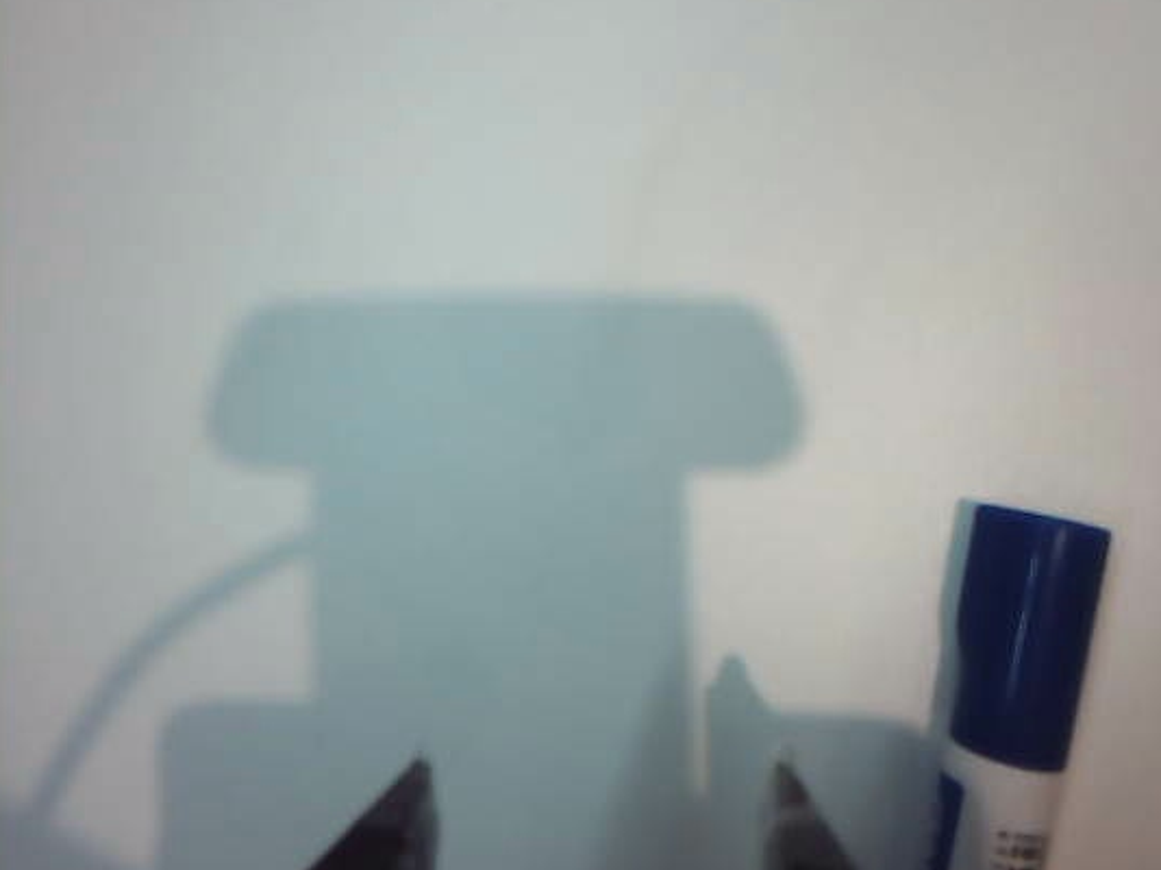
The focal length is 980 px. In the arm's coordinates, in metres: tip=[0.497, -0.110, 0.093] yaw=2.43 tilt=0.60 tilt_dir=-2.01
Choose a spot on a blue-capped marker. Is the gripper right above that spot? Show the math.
Blue-capped marker: pixel (1031, 586)
Spot straight below the gripper: (686, 694)
Offset right in the picture ≈ 0.045 m
Offset up in the picture ≈ 0.019 m
Picture right, in the arm's axes = (cos(yaw), sin(yaw)) = (cos(2.43), sin(2.43)) = (-0.757, 0.653)
Picture up, in the arm's axes = (-sin(yaw), cos(yaw)) = (-0.653, -0.757)
Move = offset right × picture right + offset up × picture up = 0.045 × (-0.757, 0.653) + 0.019 × (-0.653, -0.757) = (-0.046, 0.015) m
New position = tip + move = (0.497, -0.110) + (-0.046, 0.015) = (0.451, -0.095) m
Length of the move = √((-0.046)² + 0.015²) = 0.048 m
Lined up (within 0.02 m)? 0.048 ≥ 0.02, so no
